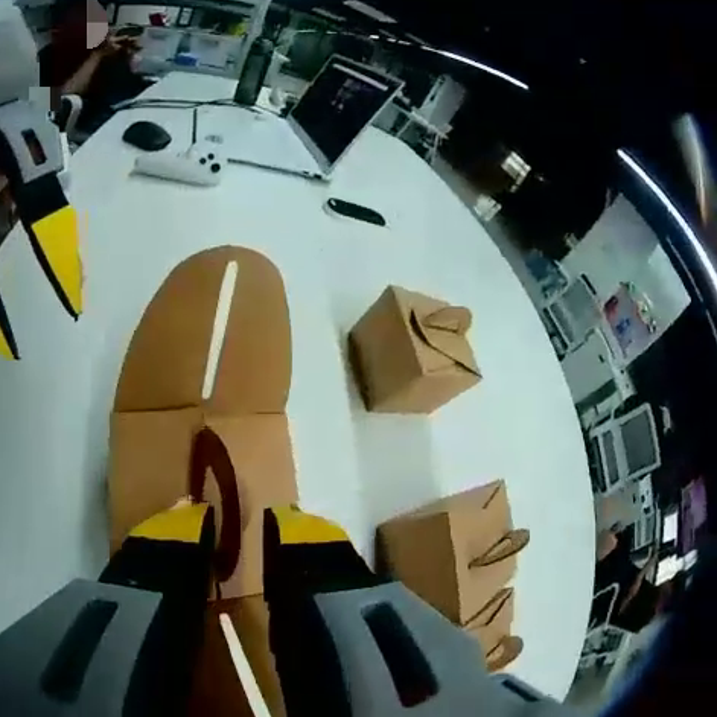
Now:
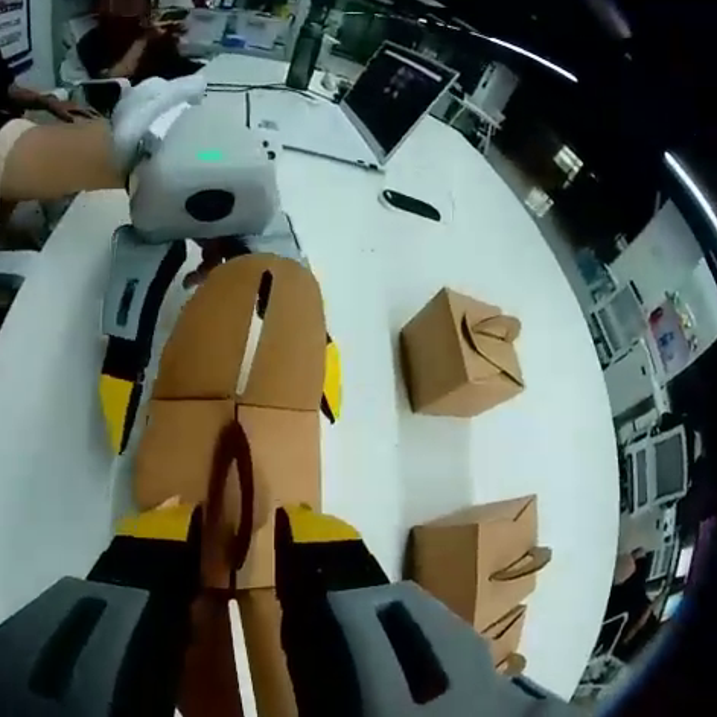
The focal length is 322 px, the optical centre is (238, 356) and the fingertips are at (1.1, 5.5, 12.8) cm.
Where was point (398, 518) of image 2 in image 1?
[363, 516]
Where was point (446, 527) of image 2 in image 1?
[415, 520]
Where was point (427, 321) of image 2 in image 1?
[375, 320]
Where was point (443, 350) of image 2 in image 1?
[394, 346]
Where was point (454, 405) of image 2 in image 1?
[410, 400]
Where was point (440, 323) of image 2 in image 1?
[389, 320]
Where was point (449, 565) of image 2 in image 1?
[424, 558]
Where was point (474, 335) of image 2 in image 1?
[424, 329]
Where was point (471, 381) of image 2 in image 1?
[425, 373]
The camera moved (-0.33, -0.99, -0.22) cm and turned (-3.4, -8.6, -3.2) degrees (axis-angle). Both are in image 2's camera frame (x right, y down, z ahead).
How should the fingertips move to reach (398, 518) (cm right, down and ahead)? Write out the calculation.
In image 1: (363, 516)
Lens distortion: too large to triangulate
Depth by eye ~ 23.1 cm
Right of the camera ~ 14.0 cm
Down from the camera ~ 14.2 cm
From the fingertips = (right, down, depth) - fingertips = (14.0, 14.2, 23.1) - (1.1, 5.5, 12.8) = (12.9, 8.7, 10.3) cm
Is that point where the fingertips would close? no
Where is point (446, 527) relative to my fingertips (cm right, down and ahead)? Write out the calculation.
In image 1: (415, 520)
Lens distortion: too large to triangulate
Depth by eye ~ 18.3 cm
Right of the camera ~ 16.1 cm
Down from the camera ~ 13.2 cm
From the fingertips = (right, down, depth) - fingertips = (16.1, 13.2, 18.3) - (1.1, 5.5, 12.8) = (15.0, 7.7, 5.5) cm
Is that point where the fingertips would close? no
